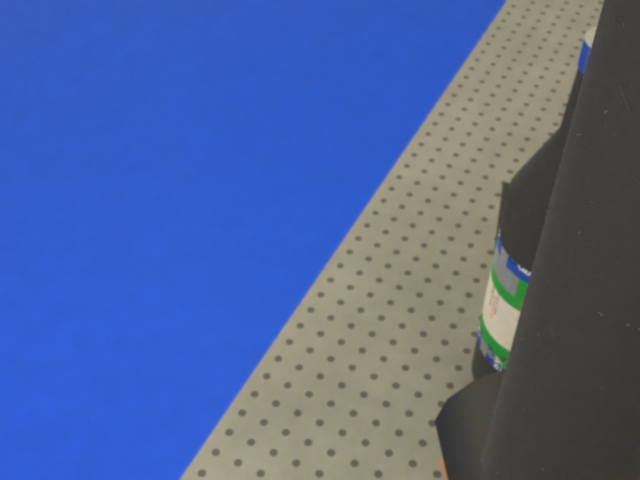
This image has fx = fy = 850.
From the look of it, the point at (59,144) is 7.6 ft from the camera.
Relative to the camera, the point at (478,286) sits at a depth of 2.4 ft.
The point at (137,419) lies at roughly 5.6 ft from the camera.
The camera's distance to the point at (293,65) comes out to 8.4 ft.
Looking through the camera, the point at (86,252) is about 6.7 ft away.
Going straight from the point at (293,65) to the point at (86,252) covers 3.0 ft.
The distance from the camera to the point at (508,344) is 2.0 ft.
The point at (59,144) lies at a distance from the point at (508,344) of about 6.4 ft.
